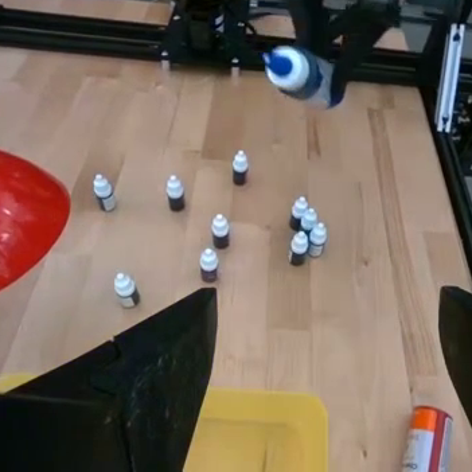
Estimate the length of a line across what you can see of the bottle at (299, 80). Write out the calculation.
Real size ~ 3.6 cm
Edges: (292, 96), (312, 55)
Size in pixels = sqrt((312 - 292)**2 + (96 - 55)**2) = 46 px
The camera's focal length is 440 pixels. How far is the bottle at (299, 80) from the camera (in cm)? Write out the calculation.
Depth = focal length * real size / size in pixels = 440 * 3.6 / 46 = 34.4 cm
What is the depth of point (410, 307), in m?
0.471
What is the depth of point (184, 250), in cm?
48.1
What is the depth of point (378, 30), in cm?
34.1
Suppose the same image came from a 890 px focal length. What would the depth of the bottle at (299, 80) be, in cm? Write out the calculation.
Depth = focal length * real size / size in pixels = 890 * 3.6 / 46 = 69.7 cm
